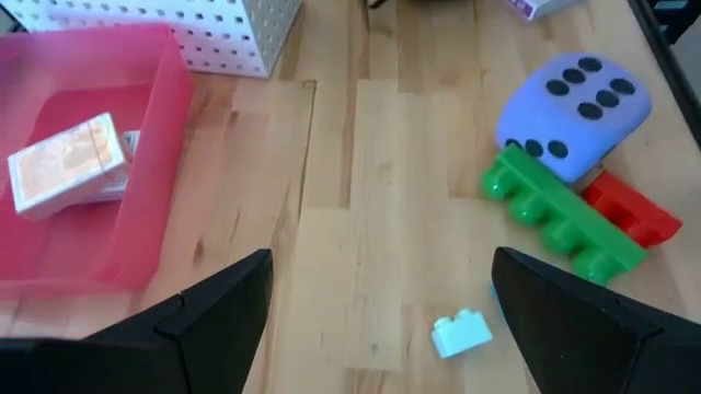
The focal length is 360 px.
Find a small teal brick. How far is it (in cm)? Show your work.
Pixel: (460, 333)
Edges: (453, 317), (466, 349)
Apparent size = sqrt((466 - 453)^2 + (349 - 317)^2) = 35 px
Physical size ≈ 2.1 cm
Depth = focal length * physical size / apparent size = 360 * 2.1 / 35 = 21.6 cm
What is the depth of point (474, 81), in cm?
37.5
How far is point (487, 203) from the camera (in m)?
0.310
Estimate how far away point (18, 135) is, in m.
0.366
